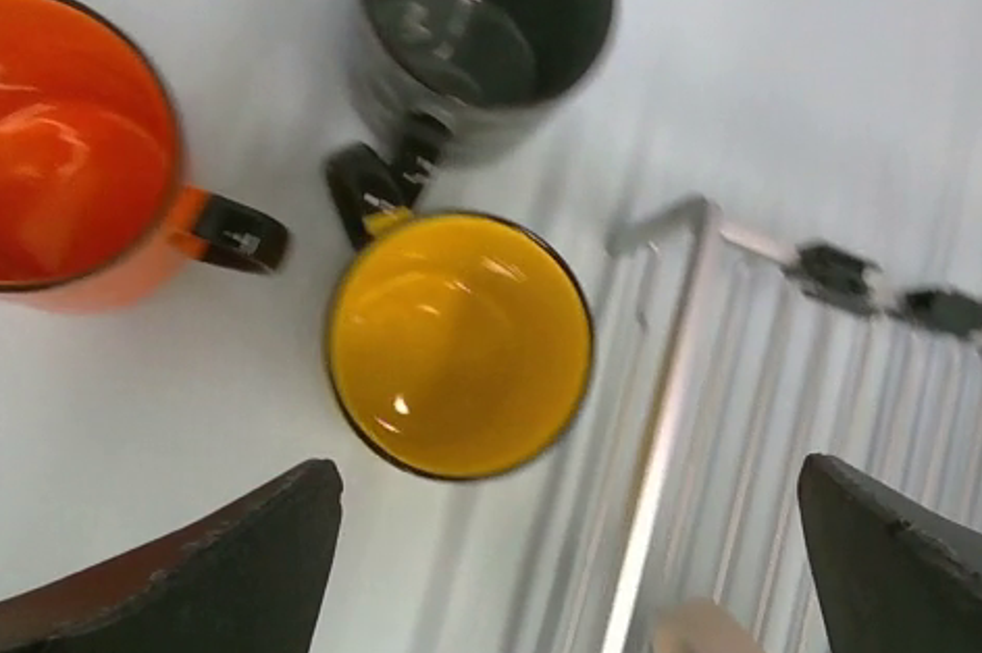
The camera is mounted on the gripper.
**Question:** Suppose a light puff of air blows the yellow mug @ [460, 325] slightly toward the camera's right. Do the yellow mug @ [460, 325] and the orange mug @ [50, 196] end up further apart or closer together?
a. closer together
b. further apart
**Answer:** b

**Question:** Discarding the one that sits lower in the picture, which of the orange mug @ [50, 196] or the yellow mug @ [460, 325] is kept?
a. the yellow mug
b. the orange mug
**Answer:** b

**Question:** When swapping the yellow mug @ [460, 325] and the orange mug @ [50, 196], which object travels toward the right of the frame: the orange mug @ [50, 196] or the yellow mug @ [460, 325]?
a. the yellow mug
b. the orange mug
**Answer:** b

